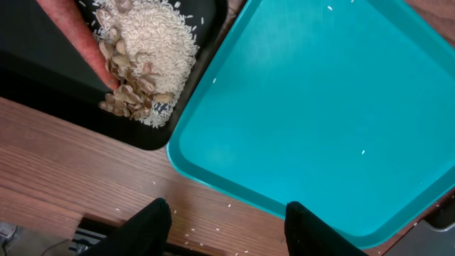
Query: How far are the pincers' tips from the shallow black rectangular tray at (51, 82)?
Result: ~272mm
Query: For the TCP to reach the carrot at (60, 13), what translation is needed in the TCP frame?
Result: 151mm left, 75mm up, 159mm forward
Query: Robot, how far forward along the tool axis is the teal tray at (316, 124) from your fingertips?
Result: ~205mm
Query: Left/right offset of the teal tray at (316, 124) with respect to the end effector?
Result: 117mm right
